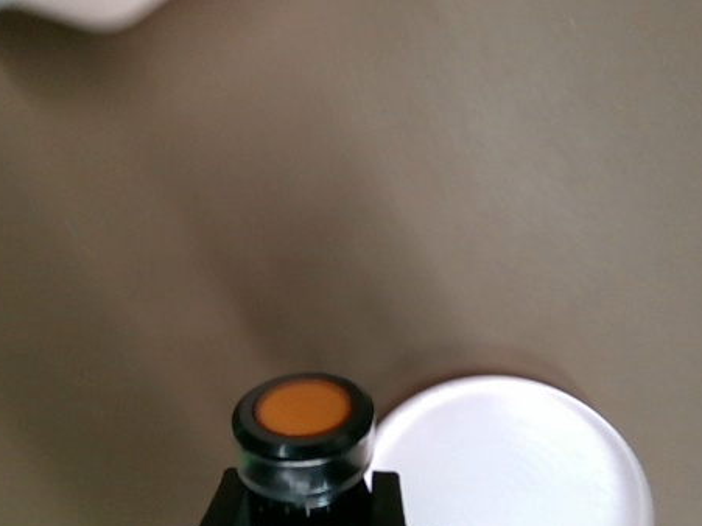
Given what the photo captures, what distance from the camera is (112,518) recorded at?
0.434 metres

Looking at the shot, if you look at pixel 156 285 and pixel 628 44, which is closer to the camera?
pixel 628 44

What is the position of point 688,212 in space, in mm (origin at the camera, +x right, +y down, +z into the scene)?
(201, -30, 356)

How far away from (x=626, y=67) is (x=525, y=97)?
0.194ft

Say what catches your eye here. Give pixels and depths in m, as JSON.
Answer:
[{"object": "switch", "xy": [307, 424], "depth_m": 0.143}, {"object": "pink plate", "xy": [515, 481], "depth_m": 0.386}]

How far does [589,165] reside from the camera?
36.1cm

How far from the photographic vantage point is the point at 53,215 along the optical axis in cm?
41.5

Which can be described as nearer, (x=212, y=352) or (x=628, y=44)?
(x=628, y=44)

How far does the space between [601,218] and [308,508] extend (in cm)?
28.7

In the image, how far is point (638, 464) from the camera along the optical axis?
360 mm

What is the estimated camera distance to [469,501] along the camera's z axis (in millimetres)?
391

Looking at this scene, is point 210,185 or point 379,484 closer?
point 379,484

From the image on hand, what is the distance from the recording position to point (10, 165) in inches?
16.36

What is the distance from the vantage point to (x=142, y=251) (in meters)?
0.408

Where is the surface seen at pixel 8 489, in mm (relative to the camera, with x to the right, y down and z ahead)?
(-258, 171, 444)

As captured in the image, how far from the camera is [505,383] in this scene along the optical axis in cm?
36.9

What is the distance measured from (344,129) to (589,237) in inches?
6.45

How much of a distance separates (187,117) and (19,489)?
0.998 ft
